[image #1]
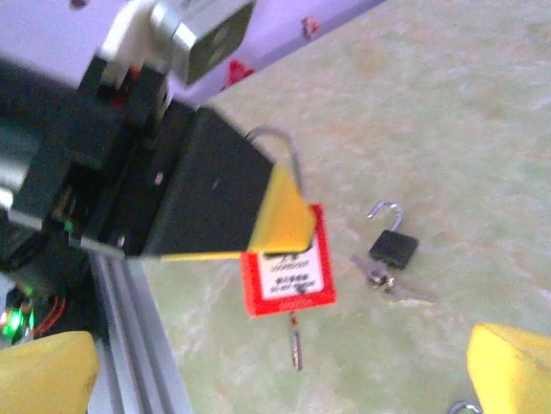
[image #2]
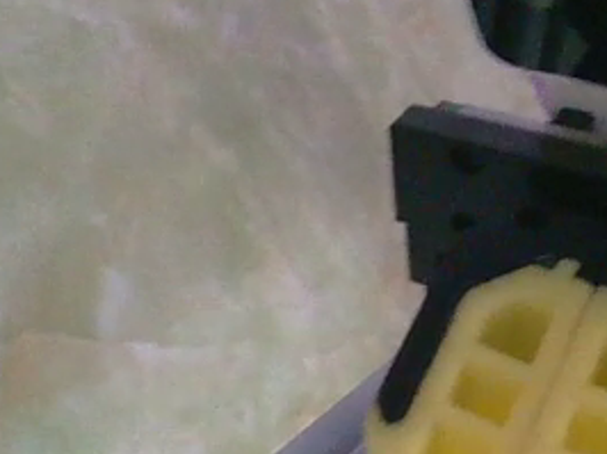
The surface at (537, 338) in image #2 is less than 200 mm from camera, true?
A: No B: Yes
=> B
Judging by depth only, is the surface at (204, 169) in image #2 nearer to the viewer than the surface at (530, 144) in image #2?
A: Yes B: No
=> B
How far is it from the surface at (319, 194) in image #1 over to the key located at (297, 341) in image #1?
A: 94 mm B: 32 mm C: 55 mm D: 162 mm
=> D
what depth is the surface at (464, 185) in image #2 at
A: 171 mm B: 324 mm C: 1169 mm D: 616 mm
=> A
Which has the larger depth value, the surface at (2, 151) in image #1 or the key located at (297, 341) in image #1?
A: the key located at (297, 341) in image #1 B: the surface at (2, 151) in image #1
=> A
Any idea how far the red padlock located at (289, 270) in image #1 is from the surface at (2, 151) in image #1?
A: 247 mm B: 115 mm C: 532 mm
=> B
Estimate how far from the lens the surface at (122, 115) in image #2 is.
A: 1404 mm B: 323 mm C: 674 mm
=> B
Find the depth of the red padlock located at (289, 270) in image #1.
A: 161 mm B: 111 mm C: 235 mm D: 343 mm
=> A
